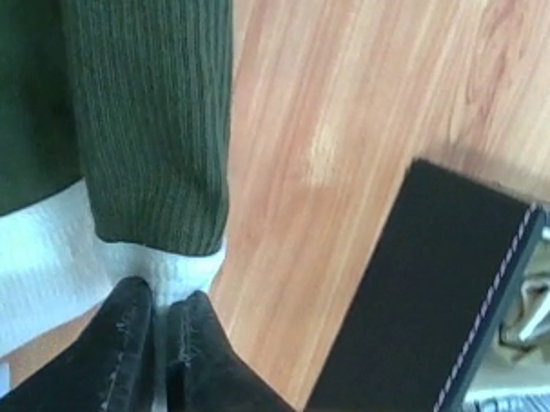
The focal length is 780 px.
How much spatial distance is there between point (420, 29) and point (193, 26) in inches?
4.92

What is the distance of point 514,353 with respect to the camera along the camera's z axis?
0.277 meters

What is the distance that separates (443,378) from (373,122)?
83 millimetres

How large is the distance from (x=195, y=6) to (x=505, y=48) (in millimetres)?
174

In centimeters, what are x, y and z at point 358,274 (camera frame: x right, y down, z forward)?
(2.8, 2.4, 27.3)

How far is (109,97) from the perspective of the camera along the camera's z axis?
139mm

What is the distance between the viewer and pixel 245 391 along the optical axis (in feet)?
0.306

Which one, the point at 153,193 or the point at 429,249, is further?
the point at 429,249

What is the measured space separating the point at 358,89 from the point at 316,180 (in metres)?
0.030

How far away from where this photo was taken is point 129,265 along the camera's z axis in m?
0.147

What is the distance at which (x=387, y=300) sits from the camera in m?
0.267

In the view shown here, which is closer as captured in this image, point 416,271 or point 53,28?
point 53,28

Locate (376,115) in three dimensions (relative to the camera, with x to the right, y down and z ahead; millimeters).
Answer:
(31, -28, 246)

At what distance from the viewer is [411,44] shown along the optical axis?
244mm

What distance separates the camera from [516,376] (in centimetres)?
28.4

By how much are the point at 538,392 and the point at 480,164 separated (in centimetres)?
8.6

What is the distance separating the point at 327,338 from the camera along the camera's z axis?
0.903ft

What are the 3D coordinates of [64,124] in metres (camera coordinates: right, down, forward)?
(-0.045, -0.017, 0.161)

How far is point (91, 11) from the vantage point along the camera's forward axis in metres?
0.135
